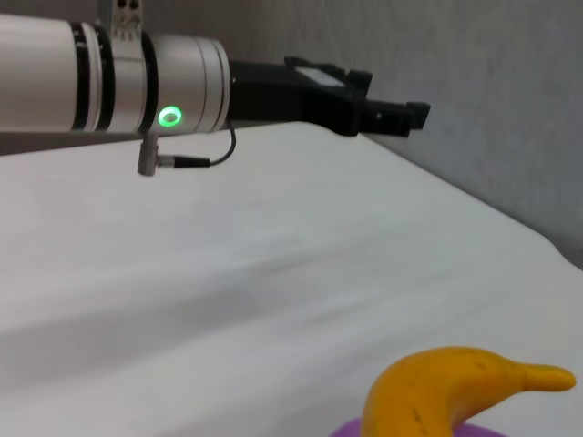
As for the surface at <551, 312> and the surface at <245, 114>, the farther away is the surface at <551, 312>.
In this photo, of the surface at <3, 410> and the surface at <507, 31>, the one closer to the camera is the surface at <3, 410>.
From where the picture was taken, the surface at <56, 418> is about fourteen inches away.
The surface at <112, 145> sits twenty-eight inches from the camera.
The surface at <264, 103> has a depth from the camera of thirteen inches.
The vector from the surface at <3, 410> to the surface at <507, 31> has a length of twenty-four inches.
